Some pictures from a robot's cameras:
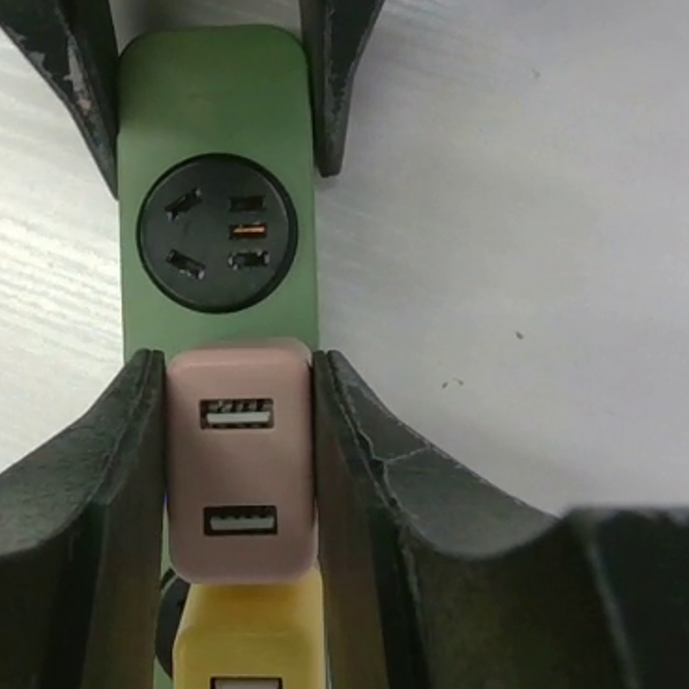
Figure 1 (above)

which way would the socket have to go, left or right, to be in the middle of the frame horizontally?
Right.

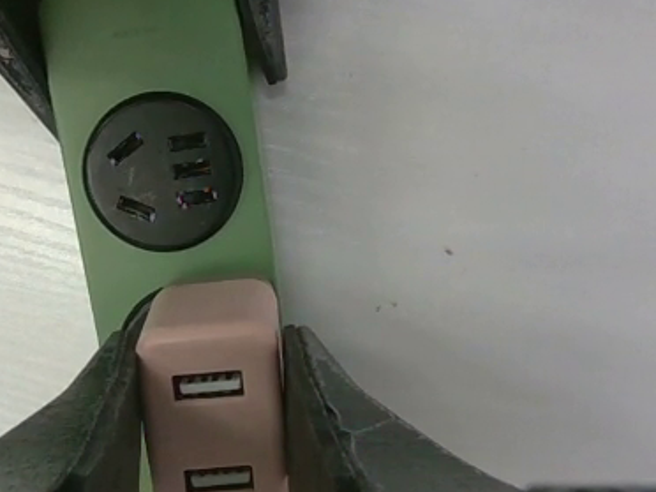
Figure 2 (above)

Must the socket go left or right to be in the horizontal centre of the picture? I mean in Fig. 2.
Right.

